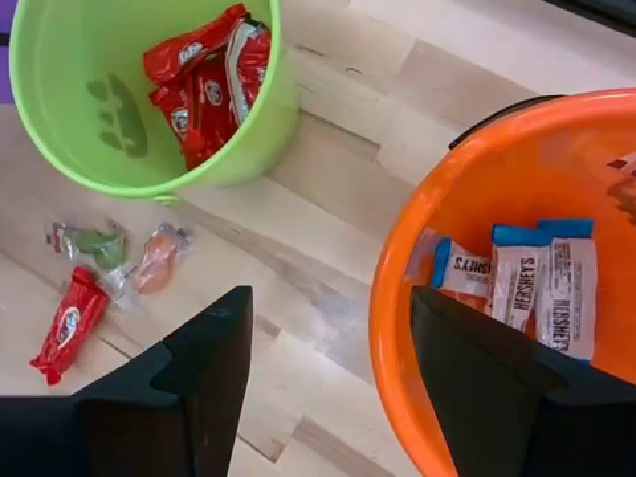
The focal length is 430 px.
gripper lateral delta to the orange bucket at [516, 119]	6cm to the right
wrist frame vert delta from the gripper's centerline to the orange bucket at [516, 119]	4cm up
